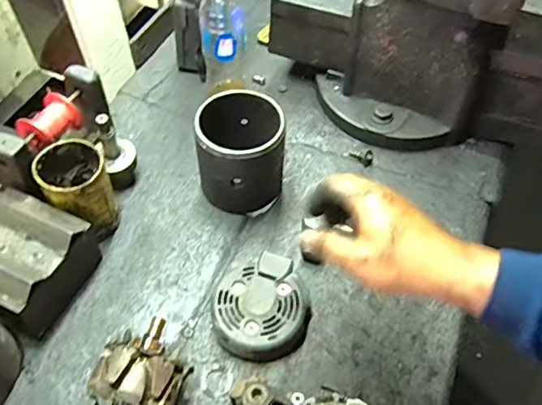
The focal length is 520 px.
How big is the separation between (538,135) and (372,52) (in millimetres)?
255

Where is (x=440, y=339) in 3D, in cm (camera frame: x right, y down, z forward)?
(19.1, 15.6, 58.7)

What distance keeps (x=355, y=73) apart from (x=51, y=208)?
441 mm

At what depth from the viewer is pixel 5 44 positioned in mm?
1090

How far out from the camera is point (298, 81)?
0.84 m

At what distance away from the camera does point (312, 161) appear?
74.2cm

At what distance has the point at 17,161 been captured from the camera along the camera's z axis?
0.57 m

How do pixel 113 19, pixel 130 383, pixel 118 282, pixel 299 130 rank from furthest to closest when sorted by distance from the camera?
pixel 113 19 > pixel 299 130 > pixel 118 282 > pixel 130 383

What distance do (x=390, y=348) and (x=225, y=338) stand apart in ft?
0.61

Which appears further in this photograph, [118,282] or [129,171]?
[129,171]

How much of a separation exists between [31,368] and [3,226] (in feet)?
0.52

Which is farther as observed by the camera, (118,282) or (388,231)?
(118,282)

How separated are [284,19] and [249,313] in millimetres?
425

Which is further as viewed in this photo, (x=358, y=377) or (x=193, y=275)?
(x=193, y=275)

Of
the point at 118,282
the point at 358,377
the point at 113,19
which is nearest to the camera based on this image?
the point at 358,377

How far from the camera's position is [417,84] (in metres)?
0.71

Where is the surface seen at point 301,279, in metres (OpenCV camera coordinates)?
(0.037, 0.093, 0.626)

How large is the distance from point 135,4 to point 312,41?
1.882 ft

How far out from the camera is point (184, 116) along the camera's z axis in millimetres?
796

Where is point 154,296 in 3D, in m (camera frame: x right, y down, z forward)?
(-0.137, 0.111, 0.613)

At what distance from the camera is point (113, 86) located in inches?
39.52

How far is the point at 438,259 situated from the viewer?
0.40 m

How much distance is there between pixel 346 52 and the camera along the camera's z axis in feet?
2.43
